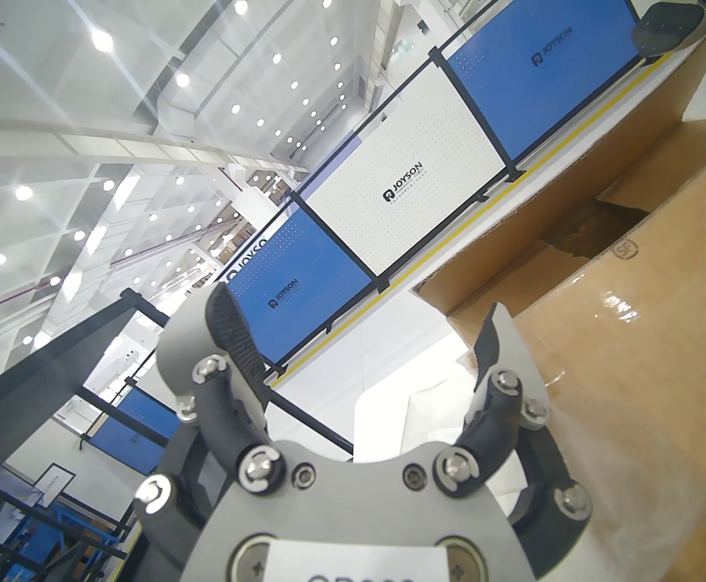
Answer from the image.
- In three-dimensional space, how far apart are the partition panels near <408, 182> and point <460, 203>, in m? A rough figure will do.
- Somewhere around 0.48 m.
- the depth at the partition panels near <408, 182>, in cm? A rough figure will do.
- 213 cm from the camera.
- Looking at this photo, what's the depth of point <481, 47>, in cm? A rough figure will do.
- Approximately 173 cm.
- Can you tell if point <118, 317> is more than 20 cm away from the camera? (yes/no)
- yes
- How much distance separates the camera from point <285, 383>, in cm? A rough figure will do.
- 252 cm, roughly.
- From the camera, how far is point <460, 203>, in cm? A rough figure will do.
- About 223 cm.
